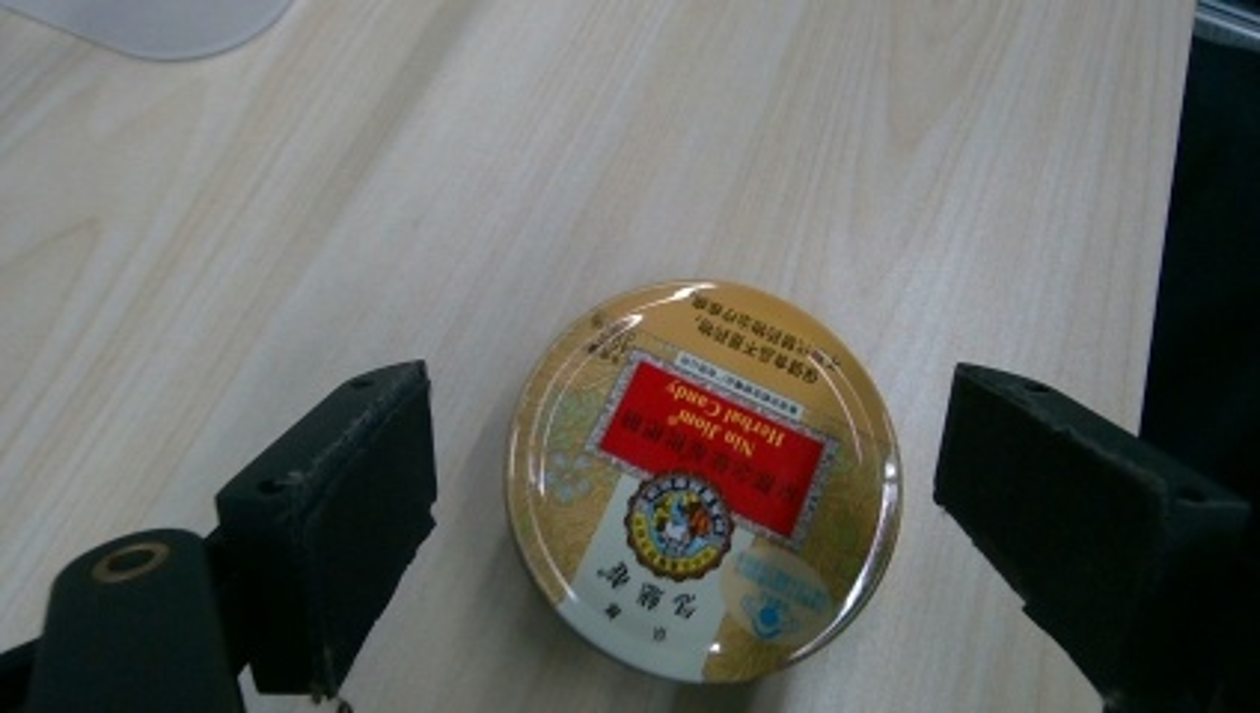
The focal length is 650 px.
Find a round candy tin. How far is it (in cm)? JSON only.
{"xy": [705, 467], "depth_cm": 11.3}
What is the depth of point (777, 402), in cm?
11.7
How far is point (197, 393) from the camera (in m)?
0.13
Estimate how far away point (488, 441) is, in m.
0.14
